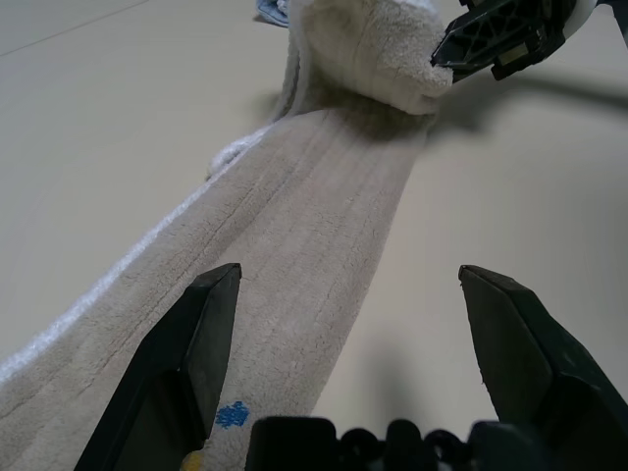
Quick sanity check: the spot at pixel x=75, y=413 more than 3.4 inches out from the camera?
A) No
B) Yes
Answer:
B
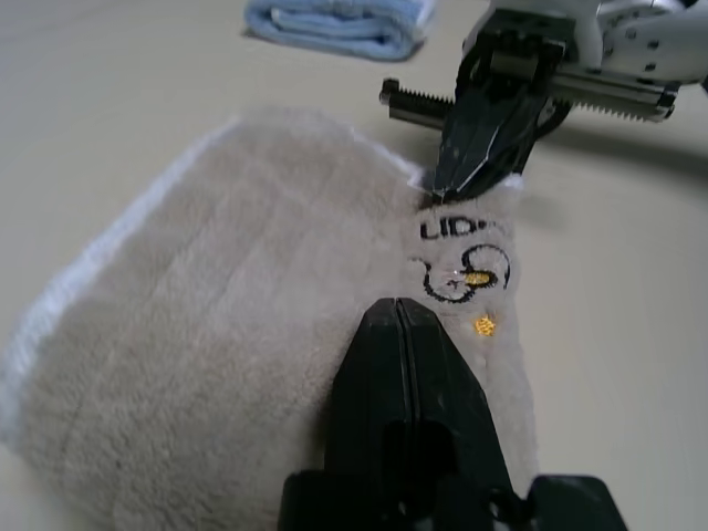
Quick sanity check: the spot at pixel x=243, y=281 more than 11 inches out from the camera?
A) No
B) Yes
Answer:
A
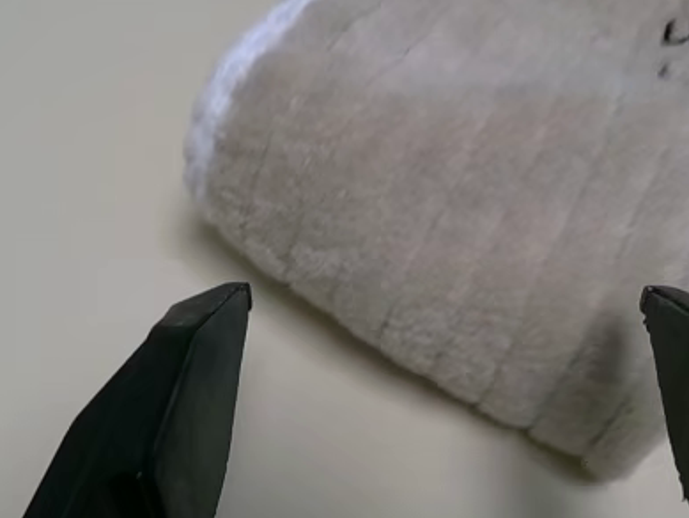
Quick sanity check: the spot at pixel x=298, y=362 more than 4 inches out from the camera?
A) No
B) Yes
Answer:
B
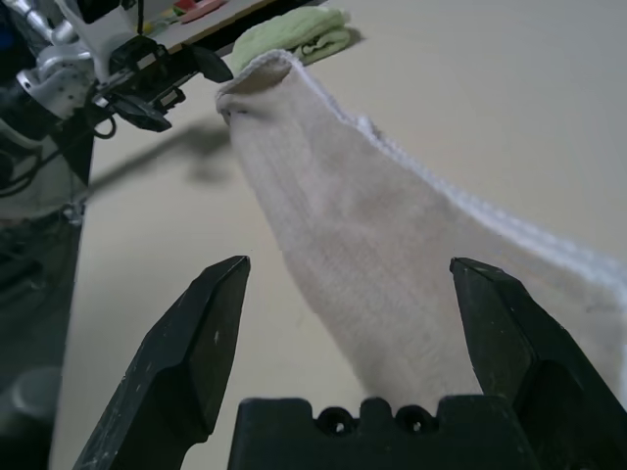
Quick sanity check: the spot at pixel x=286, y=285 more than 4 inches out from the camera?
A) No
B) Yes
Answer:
B
